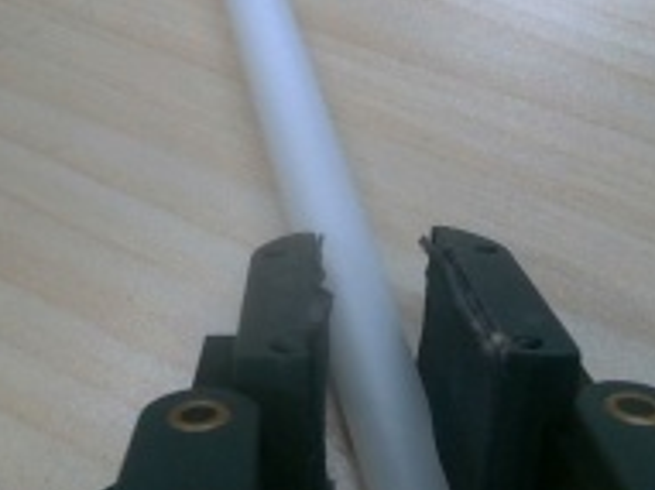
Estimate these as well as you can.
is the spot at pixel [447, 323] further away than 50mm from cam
Yes

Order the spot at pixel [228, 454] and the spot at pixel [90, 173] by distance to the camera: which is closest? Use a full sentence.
Looking at the spot at pixel [228, 454] and the spot at pixel [90, 173], what sits nearer the lens is the spot at pixel [228, 454].

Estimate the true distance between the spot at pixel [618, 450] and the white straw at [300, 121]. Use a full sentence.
The spot at pixel [618, 450] and the white straw at [300, 121] are 80mm apart.

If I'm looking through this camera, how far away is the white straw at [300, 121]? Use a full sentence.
The depth of the white straw at [300, 121] is 127mm.

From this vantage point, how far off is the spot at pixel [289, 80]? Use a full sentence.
The camera sees the spot at pixel [289, 80] at a depth of 131mm.

